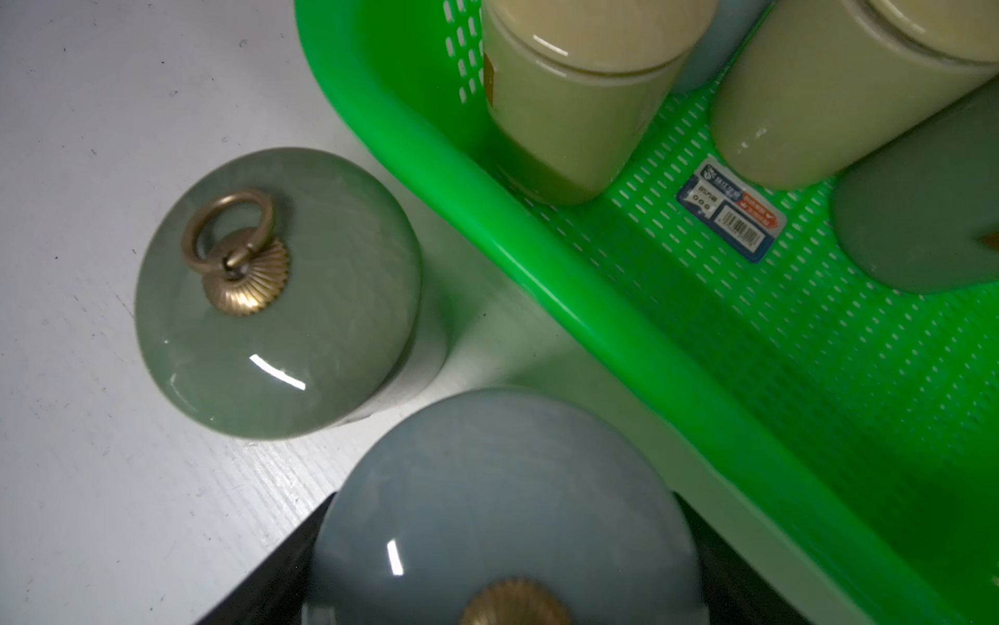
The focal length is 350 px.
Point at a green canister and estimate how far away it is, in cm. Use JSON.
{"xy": [276, 303], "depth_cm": 9.0}
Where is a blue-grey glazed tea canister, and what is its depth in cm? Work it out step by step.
Pixel: (508, 487)
Opposite edges: (329, 506), (678, 506)
Apparent span = 678 - 329 = 349 px
Physical span ~ 7.3 cm
Depth = focal length * physical span / apparent span = 350 * 7.3 / 349 = 7.3 cm
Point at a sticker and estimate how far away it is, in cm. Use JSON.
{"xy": [730, 208], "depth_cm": 19.4}
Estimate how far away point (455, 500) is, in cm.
6.7
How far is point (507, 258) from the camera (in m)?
0.088
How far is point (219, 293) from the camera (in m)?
0.087
